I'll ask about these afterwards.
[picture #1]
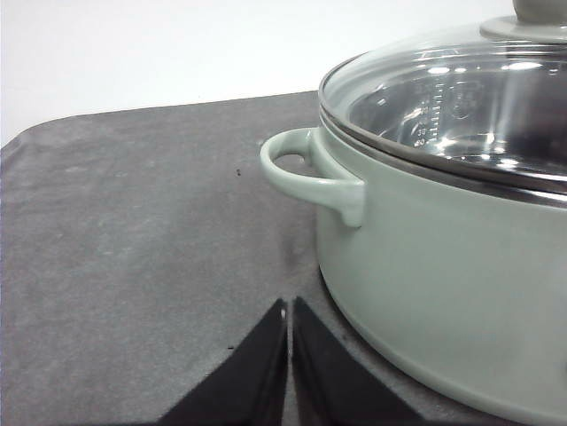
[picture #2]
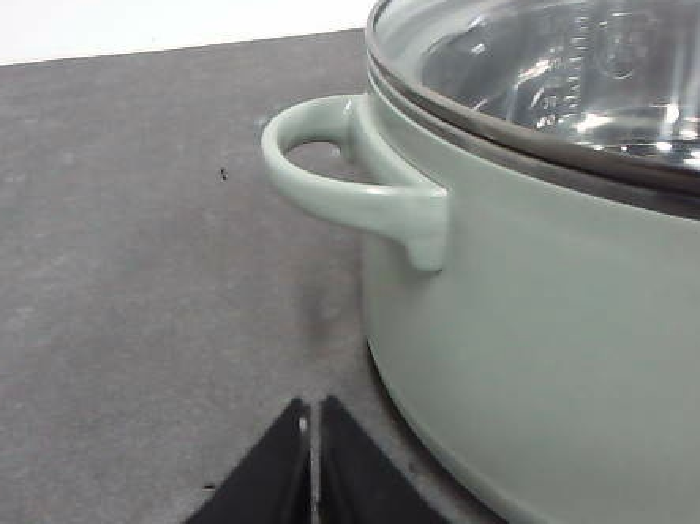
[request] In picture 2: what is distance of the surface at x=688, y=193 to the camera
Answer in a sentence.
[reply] The depth is 0.136 m.
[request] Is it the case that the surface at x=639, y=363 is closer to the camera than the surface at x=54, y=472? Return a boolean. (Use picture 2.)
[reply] True
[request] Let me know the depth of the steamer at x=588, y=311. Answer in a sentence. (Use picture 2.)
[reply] The steamer at x=588, y=311 sits about 0.161 m away.
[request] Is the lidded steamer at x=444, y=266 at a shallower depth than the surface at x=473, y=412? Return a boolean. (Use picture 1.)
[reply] True
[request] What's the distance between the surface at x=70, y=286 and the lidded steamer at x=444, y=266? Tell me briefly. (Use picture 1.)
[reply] Looks like 0.292 m.
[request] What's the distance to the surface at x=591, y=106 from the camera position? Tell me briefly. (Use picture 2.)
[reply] Estimated at 0.337 m.
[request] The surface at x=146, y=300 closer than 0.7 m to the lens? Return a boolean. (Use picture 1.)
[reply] True
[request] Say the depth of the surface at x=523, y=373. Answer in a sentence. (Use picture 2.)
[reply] The camera is 0.183 m from the surface at x=523, y=373.
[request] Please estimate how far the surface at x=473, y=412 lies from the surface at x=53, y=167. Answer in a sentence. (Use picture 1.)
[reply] They're about 0.540 m apart.
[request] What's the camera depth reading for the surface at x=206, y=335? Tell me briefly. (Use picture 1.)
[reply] Looks like 0.271 m.
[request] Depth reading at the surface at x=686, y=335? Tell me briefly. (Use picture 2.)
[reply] 0.151 m from the camera.
